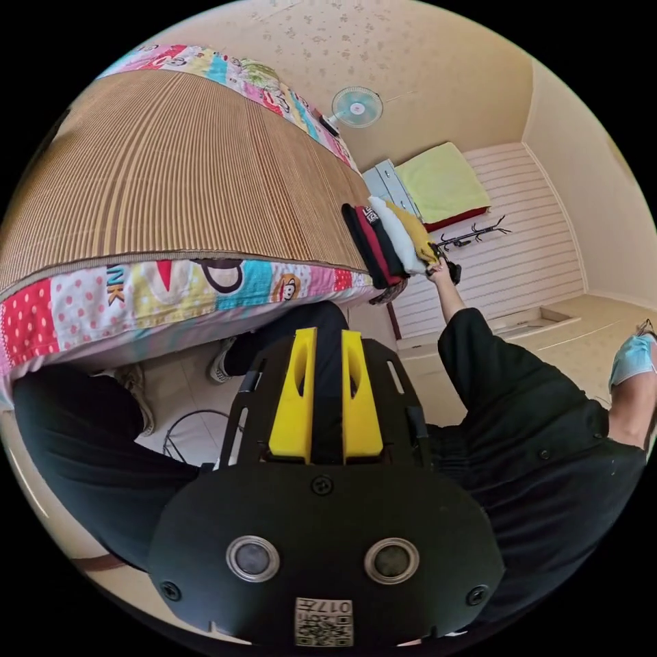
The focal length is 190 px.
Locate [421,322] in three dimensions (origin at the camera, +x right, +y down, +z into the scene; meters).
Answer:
(1.141, -0.156, 2.306)

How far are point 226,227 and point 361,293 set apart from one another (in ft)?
1.64

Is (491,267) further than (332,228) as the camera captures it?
Yes

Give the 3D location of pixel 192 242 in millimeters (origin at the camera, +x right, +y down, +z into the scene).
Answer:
(-191, -126, 207)

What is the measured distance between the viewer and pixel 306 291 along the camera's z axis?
416 mm

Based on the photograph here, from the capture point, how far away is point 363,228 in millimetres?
666

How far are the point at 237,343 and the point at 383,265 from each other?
603mm

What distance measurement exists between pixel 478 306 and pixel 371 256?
1.95m

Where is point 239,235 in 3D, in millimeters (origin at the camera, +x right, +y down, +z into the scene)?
(-154, -164, 275)

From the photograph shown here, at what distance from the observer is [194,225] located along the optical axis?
0.688 ft

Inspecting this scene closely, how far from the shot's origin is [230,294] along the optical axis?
0.27 m

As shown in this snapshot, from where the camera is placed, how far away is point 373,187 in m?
1.73

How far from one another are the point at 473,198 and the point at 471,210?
0.461ft

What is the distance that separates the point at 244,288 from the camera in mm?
284

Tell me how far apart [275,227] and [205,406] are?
0.75 meters

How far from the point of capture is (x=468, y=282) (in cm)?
186.3

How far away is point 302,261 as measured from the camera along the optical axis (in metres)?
0.40

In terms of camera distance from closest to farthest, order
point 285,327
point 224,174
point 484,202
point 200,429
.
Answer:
point 224,174 → point 285,327 → point 200,429 → point 484,202

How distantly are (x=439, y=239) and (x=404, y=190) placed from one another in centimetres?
65.8

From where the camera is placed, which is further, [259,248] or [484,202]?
[484,202]

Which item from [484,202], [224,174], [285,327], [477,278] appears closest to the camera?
[224,174]

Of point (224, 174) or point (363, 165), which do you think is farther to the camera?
point (363, 165)

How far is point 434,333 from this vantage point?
2172mm
